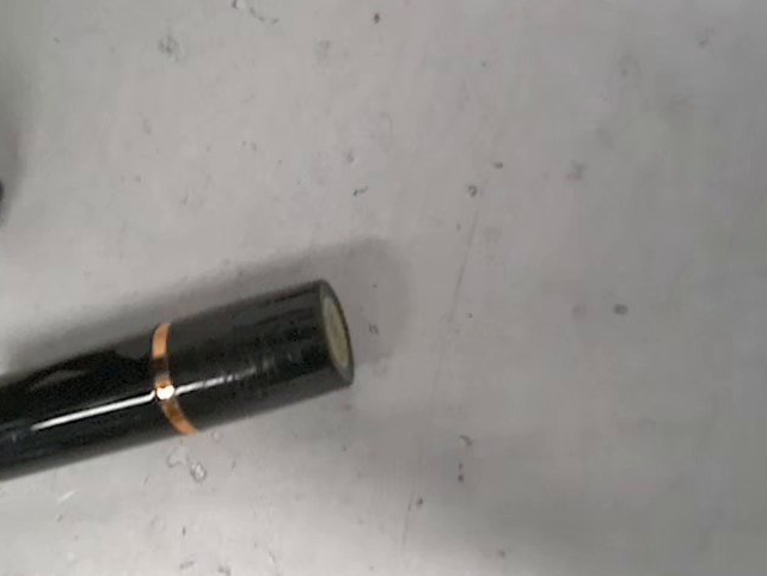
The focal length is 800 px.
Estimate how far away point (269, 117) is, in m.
0.15
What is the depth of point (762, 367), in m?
0.13
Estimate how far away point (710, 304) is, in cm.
13.3
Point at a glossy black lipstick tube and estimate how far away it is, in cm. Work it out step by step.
Location: (259, 354)
Edges: (134, 336), (162, 438)
Size in the image = √((162 − 134)² + (438 − 336)²) = 106 px
Real size ≈ 1.8 cm
Depth = focal length × real size / size in the image = 800 × 1.8 / 106 = 13.6 cm
